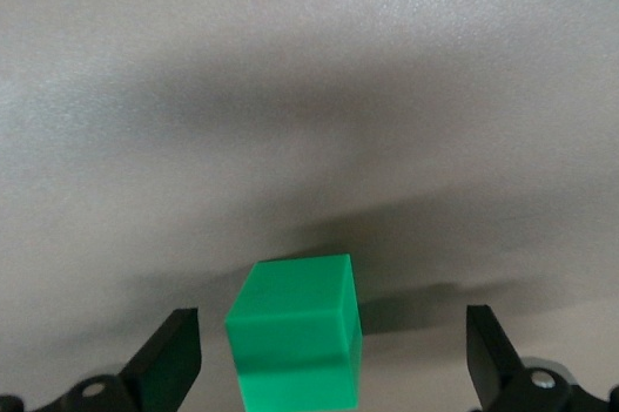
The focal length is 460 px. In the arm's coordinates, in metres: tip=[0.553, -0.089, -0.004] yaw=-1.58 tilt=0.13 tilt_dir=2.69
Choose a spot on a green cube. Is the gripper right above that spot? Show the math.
Green cube: pixel (296, 348)
Where the gripper would land: (333, 315)
Offset right in the picture ~ -0.008 m
Offset up in the picture ~ 0.008 m, ignoring height (the point only appears below the landing spot because of the viewpoint)
Picture right, in the arm's axes = (cos(yaw), sin(yaw)) = (cos(-1.58), sin(-1.58)) = (-0.009, -1.000)
Picture up, in the arm's axes = (-sin(yaw), cos(yaw)) = (1.000, -0.009)
Move = offset right * picture right + offset up * picture up = -0.008 * (-0.009, -1.000) + 0.008 * (1.000, -0.009) = (0.008, 0.008) m
Target = tip + move = (0.553, -0.089) + (0.008, 0.008) = (0.561, -0.081) m
Length of the move = sqrt(0.008**2 + 0.008**2) = 0.011 m
Lined up (within 0.02 m)? 0.011 < 0.02, so yes
